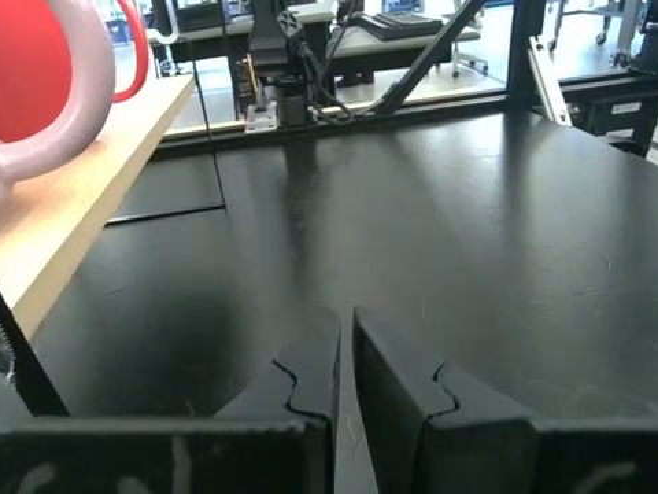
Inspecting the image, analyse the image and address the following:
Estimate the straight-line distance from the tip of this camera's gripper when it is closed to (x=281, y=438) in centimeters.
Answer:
7.6

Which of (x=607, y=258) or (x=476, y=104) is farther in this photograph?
(x=476, y=104)

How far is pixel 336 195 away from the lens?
512 mm

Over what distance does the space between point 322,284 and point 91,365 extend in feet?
0.60

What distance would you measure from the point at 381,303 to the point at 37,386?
25.3 cm

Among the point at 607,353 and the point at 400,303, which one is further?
the point at 400,303

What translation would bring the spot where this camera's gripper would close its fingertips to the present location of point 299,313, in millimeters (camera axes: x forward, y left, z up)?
(226, 27, -30)

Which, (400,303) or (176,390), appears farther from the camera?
(400,303)

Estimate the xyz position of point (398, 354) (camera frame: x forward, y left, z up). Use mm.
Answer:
(78, -12, -19)

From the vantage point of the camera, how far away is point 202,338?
1.050ft

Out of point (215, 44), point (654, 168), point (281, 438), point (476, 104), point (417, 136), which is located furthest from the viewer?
point (215, 44)

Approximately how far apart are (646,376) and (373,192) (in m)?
0.31

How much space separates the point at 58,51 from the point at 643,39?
88.1 centimetres

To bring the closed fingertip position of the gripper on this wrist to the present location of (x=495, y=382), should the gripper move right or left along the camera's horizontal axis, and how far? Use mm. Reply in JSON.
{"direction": "right", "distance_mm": 93}

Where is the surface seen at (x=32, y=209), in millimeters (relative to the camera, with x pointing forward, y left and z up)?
(170, 119, 15)

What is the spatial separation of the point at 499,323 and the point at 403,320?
0.06 m

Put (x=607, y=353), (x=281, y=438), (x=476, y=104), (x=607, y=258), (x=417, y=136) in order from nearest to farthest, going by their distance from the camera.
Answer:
(x=281, y=438) → (x=607, y=353) → (x=607, y=258) → (x=417, y=136) → (x=476, y=104)

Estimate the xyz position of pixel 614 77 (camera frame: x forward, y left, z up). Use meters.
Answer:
(0.762, -0.475, 0.282)

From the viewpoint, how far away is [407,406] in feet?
0.22

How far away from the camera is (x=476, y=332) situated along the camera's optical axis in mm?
299

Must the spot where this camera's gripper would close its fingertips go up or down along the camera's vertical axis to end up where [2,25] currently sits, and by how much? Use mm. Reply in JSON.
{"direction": "up", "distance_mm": 112}

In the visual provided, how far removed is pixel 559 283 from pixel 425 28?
0.92 meters

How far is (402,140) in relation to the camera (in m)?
0.65

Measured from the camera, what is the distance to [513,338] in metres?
0.29

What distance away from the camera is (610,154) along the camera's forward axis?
52.8 cm

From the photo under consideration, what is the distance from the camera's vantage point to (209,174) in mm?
616

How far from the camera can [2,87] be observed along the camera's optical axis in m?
0.18
